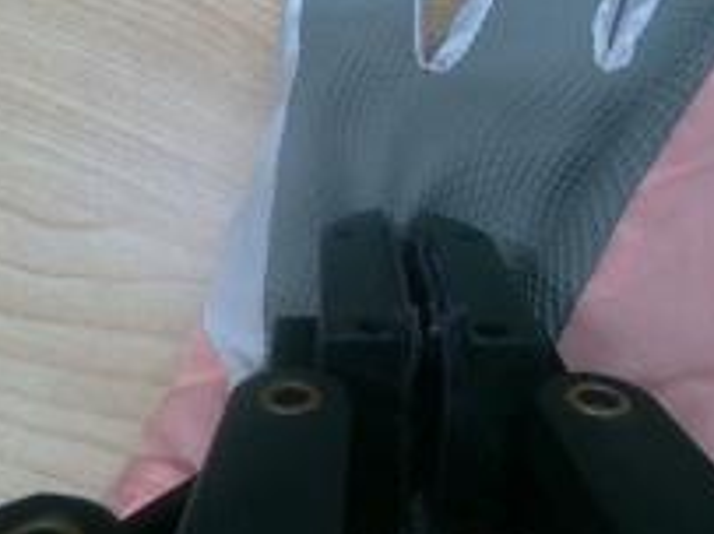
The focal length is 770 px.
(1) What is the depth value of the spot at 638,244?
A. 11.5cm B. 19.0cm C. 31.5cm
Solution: A
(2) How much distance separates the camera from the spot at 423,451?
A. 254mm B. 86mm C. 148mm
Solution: B
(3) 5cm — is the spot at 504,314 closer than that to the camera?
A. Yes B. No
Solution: B
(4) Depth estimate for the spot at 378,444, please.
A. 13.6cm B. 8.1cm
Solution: B
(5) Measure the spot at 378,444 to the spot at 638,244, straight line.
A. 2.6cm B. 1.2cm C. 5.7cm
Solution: C
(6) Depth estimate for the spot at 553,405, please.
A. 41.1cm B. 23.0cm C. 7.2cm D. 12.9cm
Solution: C
